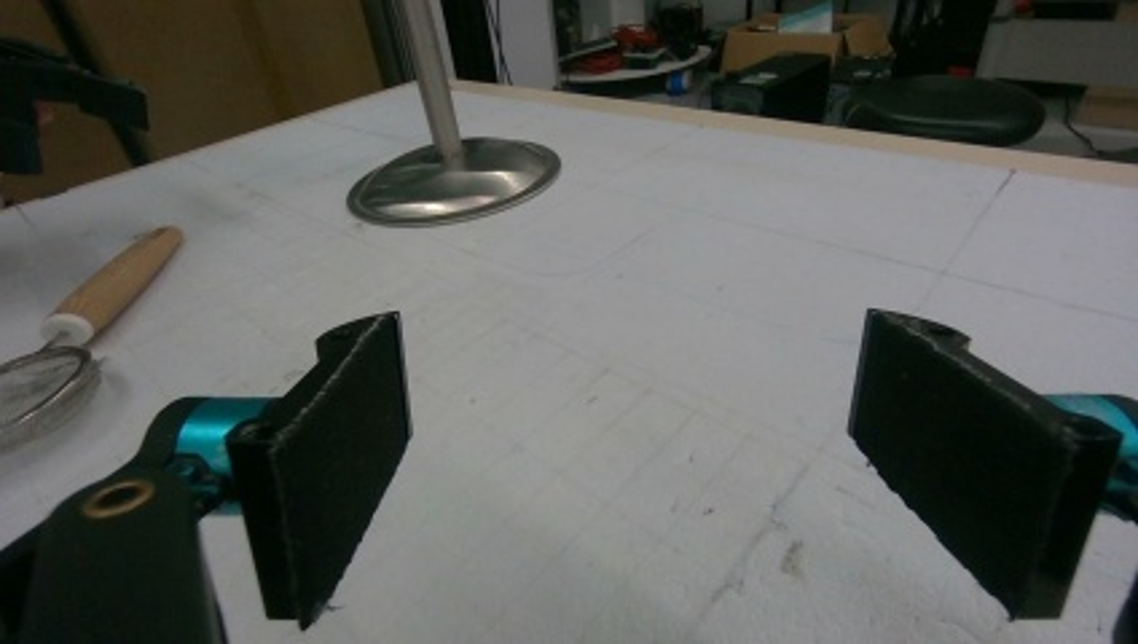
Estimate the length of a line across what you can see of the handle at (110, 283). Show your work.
Physical size ≈ 2.2 cm
Edges: (99, 272), (130, 303)
Apparent size = sqrt((130 - 99)^2 + (303 - 272)^2) = 44 px
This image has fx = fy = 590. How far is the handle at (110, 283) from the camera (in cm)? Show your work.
Depth = focal length * physical size / apparent size = 590 * 2.2 / 44 = 29.5 cm
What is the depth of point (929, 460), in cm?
8.3
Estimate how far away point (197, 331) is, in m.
0.281
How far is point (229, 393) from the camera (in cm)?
23.9
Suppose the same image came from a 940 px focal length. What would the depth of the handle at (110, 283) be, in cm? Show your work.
Depth = focal length * physical size / apparent size = 940 * 2.2 / 44 = 47.0 cm
